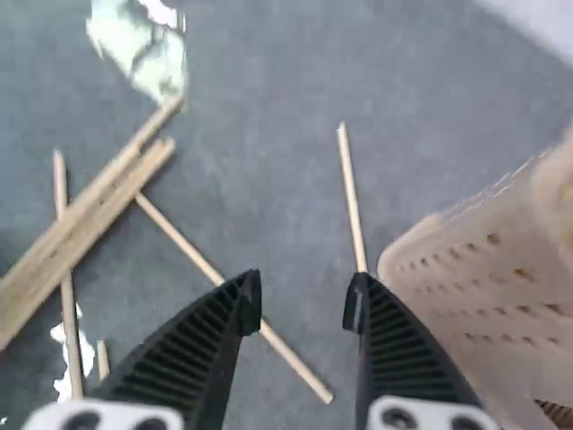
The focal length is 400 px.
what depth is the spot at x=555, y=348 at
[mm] ~159 mm
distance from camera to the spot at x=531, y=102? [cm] ~33.0 cm
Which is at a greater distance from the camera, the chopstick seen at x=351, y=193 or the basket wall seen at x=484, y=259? the chopstick
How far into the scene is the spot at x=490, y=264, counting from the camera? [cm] ~16.1 cm
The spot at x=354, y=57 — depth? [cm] ~32.6 cm
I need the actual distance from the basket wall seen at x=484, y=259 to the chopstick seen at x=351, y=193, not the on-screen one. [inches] ~5.4 in
